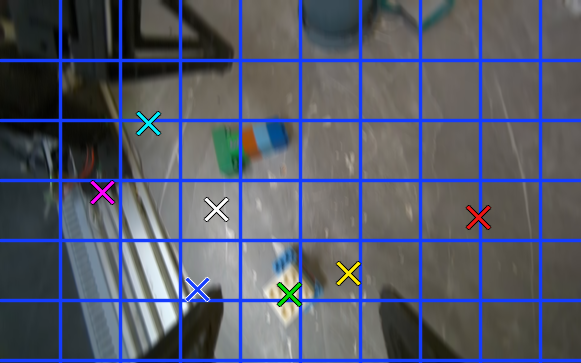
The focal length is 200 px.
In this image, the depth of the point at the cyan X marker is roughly 33.7cm.
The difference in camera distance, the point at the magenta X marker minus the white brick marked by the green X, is 13.8cm.
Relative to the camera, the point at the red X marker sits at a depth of 26.8cm.
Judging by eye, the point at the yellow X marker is 26.3cm from the camera.
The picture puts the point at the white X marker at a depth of 29.4cm.
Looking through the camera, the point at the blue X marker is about 27.0cm away.
